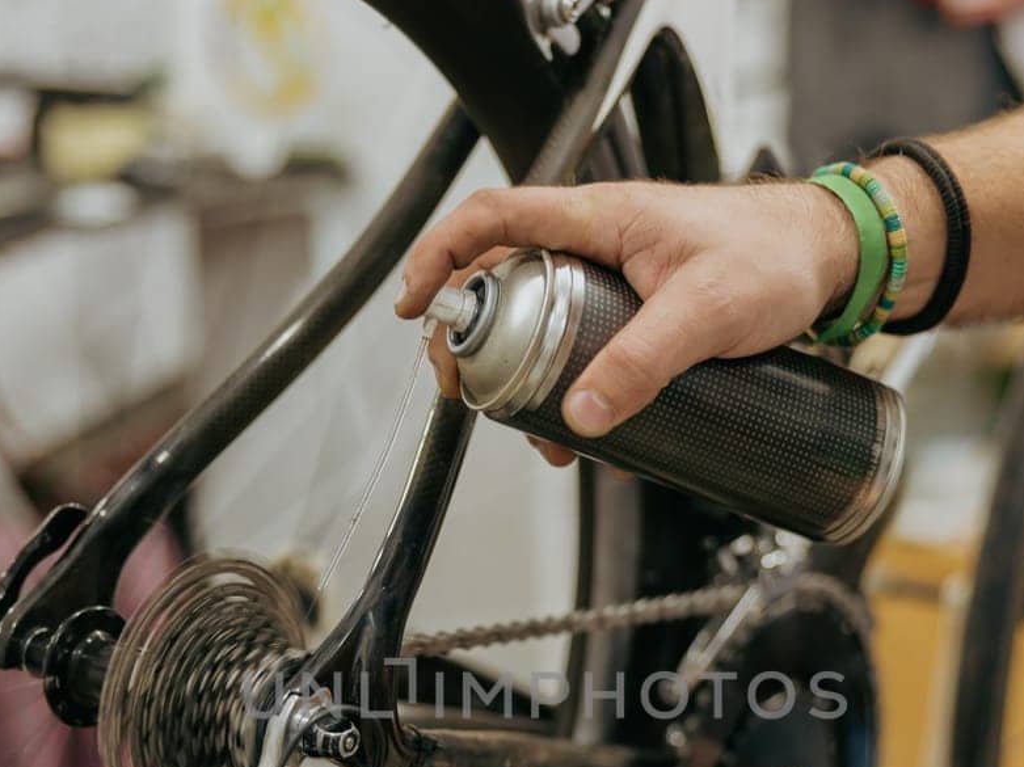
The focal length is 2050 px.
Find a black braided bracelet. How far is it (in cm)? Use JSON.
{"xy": [949, 244], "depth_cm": 87.9}
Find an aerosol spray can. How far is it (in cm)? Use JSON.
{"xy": [698, 422], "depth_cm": 77.8}
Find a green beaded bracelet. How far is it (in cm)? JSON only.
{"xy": [889, 241], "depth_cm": 83.5}
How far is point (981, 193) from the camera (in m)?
0.896
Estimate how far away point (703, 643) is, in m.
1.000
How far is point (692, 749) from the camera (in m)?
0.988
